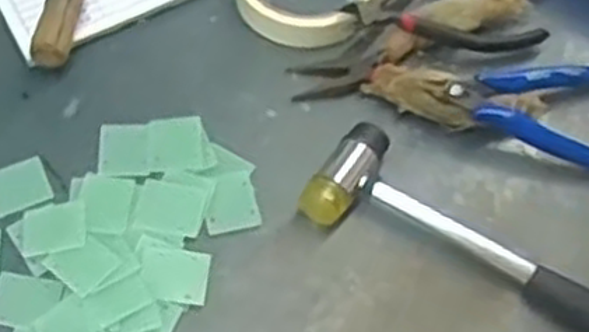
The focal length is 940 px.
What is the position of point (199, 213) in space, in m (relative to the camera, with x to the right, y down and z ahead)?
(-0.052, 0.026, 0.509)

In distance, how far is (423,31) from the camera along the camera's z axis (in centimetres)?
56.6

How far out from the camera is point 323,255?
1.652 feet

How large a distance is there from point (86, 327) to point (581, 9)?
358 mm

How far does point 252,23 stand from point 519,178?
0.181 meters

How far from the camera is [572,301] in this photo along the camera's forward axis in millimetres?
486

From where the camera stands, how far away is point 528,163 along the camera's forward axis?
0.550 meters

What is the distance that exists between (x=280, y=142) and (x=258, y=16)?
8.4 centimetres

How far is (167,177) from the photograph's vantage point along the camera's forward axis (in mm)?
519

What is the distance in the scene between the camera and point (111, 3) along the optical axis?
22.83 inches

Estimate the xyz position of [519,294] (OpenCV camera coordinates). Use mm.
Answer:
(114, 66, 491)

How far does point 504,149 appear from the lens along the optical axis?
554 millimetres

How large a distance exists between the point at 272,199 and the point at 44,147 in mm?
136

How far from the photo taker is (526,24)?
58.6 cm

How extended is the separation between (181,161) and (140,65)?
7.8 centimetres

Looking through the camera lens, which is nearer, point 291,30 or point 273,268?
point 273,268

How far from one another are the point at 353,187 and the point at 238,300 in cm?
8.6

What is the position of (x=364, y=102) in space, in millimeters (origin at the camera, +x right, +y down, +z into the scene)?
(40, -37, 554)

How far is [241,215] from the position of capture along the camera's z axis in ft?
1.681

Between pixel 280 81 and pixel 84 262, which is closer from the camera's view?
pixel 84 262

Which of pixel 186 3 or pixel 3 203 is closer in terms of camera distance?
pixel 3 203
